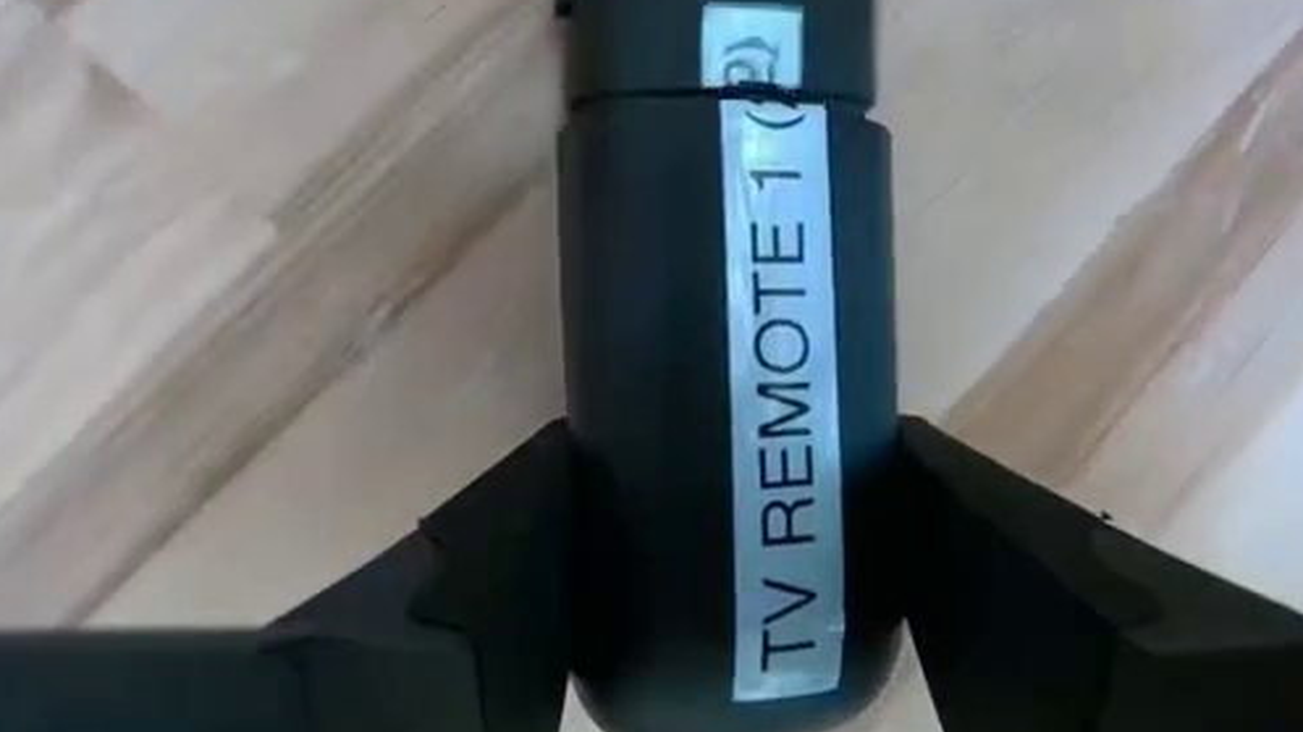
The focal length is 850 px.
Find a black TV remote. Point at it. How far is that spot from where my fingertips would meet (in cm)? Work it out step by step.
Where the fingertips would meet: pixel (741, 464), depth ≈ 11.0 cm
Black TV remote: pixel (719, 150), depth ≈ 9.1 cm
Ahead = object depth − fingertip depth = 9.1 − 11.0 = -1.9 cm
Right of the fingertips ≈ -0.4 cm
Down from the fingertips ≈ -3.7 cm
Straight-line distance = √(ahead² + right² + down²) = √((-1.9)² + (-0.4)² + (-3.7)²) = 4.2 cm
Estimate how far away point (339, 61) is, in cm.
11.5
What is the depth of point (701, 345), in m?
0.09
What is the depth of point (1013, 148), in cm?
13.5
